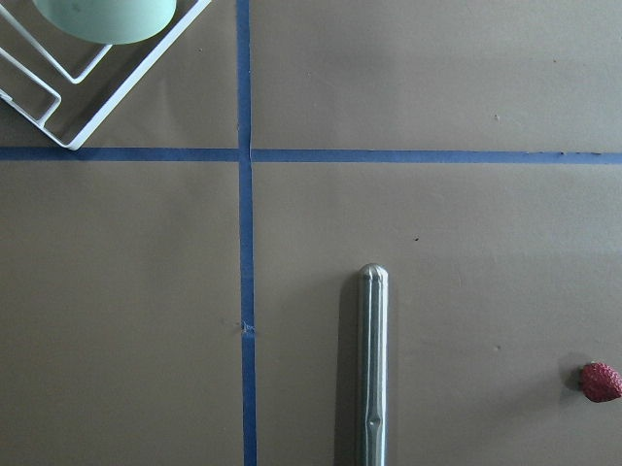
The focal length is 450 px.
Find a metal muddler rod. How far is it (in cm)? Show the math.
Position in the image: (372, 276)
Edge pixels: (360, 364), (386, 365)
Span in pixels = √((386 − 360)² + (365 − 364)²) = 26 px
Real span ≈ 2.0 cm
Depth = focal length × real span ÷ span in pixels = 450 × 2.0 ÷ 26 = 34.6 cm
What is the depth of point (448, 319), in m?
0.369
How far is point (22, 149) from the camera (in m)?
0.322
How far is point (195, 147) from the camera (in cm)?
33.9
